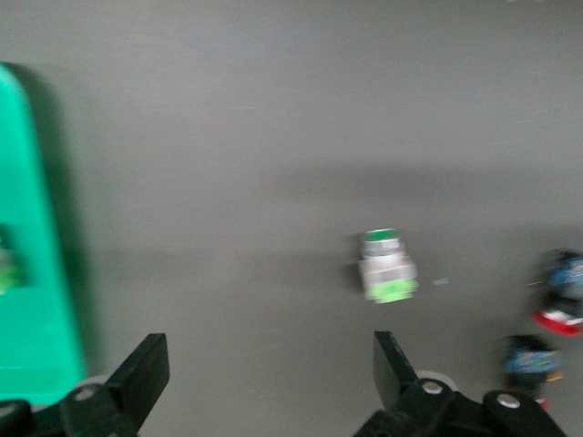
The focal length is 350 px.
How far into the scene is the green tray near <27, 272>, counting from the camera? Reply in plain English. -> The depth of the green tray near <27, 272> is 34.3 cm.
whats closer to the camera the spot at pixel <329, 32> or the spot at pixel <281, 242>
Reply in plain English. -> For the spot at pixel <329, 32> versus the spot at pixel <281, 242>, closer to the camera is the spot at pixel <329, 32>.
I need to know which is nearer the camera, the spot at pixel <364, 416> or the spot at pixel <509, 106>. Reply in plain English. -> Out of the spot at pixel <364, 416> and the spot at pixel <509, 106>, closest to the camera is the spot at pixel <509, 106>.
Any idea how far the green button near <387, 267> is from the green tray near <27, 272>? Reply in plain English. -> The segment joining the green button near <387, 267> and the green tray near <27, 272> has a length of 34.7 cm.
Can you tell if the spot at pixel <281, 372> is closer to the camera than the spot at pixel <50, 91>? -> Nope
